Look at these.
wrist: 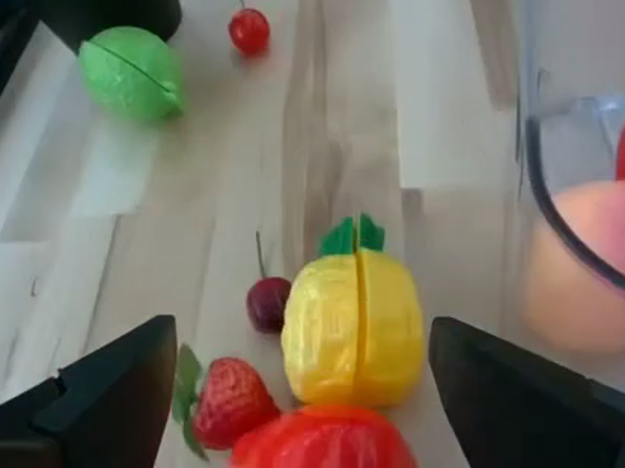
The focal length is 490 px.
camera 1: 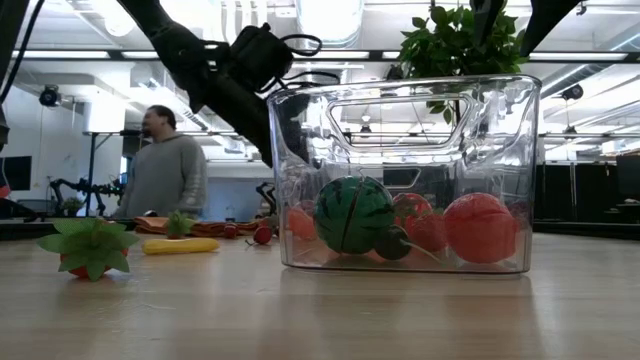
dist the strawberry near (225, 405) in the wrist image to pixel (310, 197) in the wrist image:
0.109 m
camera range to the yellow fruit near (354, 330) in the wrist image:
0.152 m
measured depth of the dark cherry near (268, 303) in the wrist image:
0.188 m
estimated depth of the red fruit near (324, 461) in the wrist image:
0.127 m
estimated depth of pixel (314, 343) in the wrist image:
0.153 m
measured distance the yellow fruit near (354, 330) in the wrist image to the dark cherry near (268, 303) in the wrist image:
0.047 m
